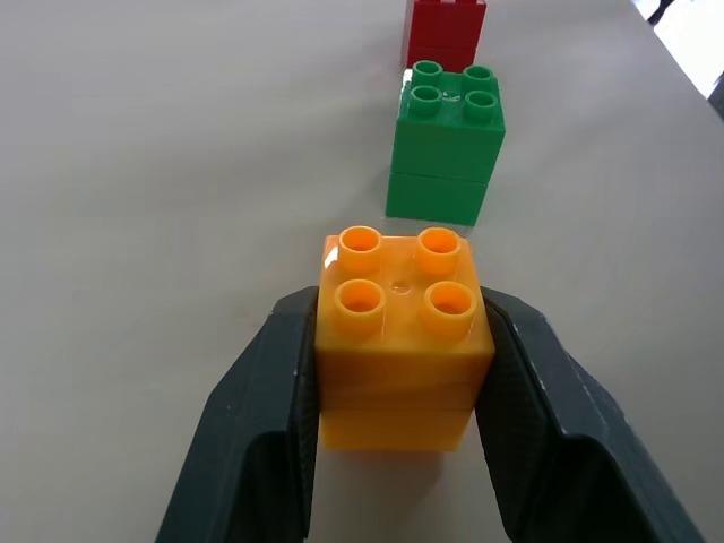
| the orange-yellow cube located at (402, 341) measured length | 45 mm |
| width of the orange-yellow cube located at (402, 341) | 31 mm |
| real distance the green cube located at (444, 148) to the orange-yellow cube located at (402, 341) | 82 mm |
